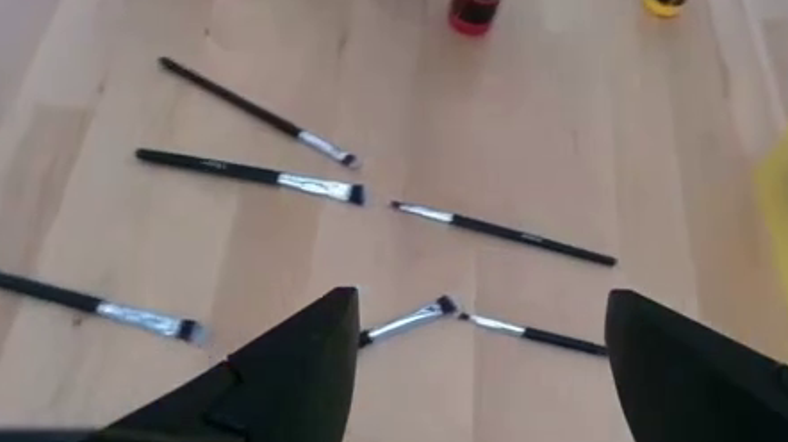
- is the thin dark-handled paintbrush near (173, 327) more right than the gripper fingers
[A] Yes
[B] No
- [B]
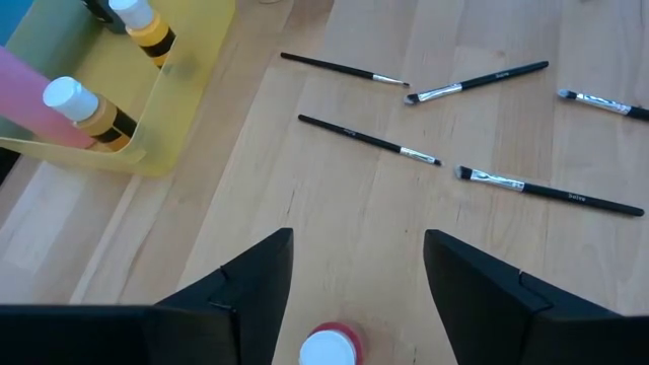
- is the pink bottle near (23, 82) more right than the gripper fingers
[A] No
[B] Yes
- [A]
